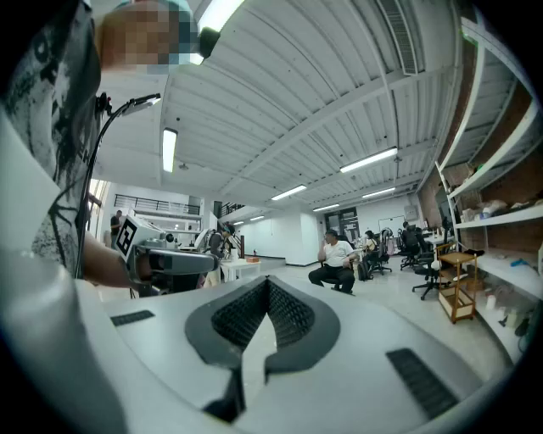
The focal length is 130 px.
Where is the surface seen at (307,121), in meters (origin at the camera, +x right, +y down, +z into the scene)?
(0.586, -1.418, 1.671)

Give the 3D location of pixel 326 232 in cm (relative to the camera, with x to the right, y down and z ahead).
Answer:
(106.9, 35.7, 227.3)

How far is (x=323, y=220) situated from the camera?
6.400 meters

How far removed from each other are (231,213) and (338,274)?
5.682m

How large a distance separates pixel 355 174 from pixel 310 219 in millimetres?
3433

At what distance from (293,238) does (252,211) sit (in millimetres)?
2259

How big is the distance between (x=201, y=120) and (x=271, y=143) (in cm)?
129.6

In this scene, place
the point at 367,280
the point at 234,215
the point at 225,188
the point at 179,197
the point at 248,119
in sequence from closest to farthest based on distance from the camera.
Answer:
the point at 248,119 → the point at 367,280 → the point at 225,188 → the point at 179,197 → the point at 234,215

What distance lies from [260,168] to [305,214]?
11.716ft

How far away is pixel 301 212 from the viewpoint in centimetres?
575.1

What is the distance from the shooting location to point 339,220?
5809mm

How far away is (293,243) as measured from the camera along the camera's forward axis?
5.688 metres

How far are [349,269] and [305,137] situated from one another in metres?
2.456

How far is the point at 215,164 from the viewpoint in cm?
276.3

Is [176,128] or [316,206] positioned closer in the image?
[176,128]

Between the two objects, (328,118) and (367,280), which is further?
(367,280)

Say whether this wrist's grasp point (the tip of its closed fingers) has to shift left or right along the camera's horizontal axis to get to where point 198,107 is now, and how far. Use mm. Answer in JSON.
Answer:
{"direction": "left", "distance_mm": 1001}

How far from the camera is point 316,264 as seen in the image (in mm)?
5486

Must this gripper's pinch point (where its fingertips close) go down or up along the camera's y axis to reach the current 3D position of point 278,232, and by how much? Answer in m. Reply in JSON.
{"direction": "down", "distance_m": 0.907}

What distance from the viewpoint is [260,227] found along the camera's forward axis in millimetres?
7323

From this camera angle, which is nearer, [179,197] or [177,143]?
[177,143]

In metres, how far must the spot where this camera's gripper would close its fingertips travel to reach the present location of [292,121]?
2.283

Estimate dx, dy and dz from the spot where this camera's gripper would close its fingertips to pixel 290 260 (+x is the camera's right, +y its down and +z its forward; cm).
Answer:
(99.3, 213.7, 559.9)

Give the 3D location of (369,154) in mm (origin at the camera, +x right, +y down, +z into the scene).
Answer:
(2352, -1392, 2393)

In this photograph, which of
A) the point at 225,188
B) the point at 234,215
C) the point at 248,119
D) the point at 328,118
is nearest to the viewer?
the point at 328,118

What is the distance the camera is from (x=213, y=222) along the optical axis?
575.5cm

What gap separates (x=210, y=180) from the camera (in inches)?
138.35
